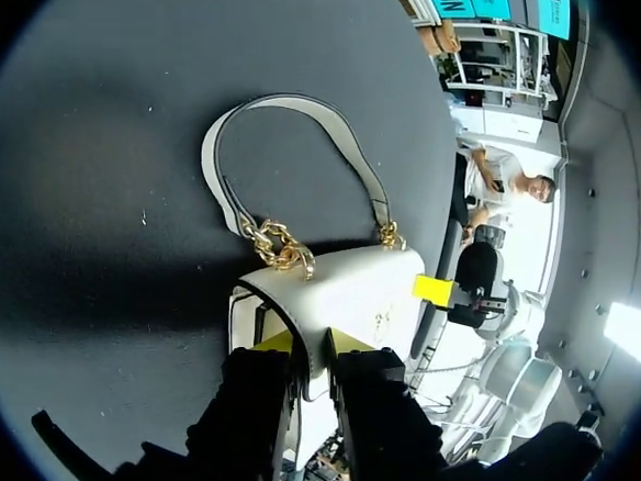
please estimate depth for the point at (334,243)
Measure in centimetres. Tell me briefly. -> 18.9 cm or so.
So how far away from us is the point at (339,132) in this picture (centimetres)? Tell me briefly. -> 15.5 cm or so.
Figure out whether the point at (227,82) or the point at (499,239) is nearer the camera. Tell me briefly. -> The point at (227,82) is closer.
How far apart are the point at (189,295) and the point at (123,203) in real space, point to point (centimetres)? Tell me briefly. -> Close to 5.7 cm.
